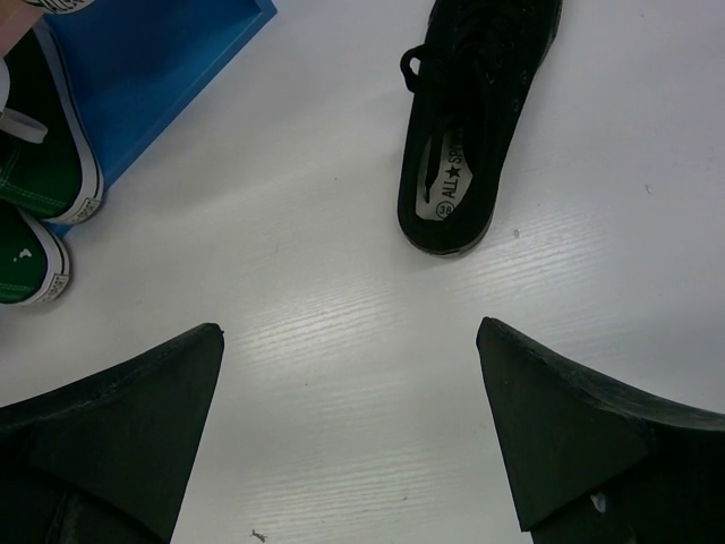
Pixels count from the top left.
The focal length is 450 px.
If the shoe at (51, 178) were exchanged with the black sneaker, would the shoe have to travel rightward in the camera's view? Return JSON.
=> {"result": "yes"}
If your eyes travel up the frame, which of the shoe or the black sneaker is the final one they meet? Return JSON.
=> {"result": "the black sneaker"}
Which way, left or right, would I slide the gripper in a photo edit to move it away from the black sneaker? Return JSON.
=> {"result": "left"}
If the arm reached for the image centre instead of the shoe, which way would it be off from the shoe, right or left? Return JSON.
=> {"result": "right"}
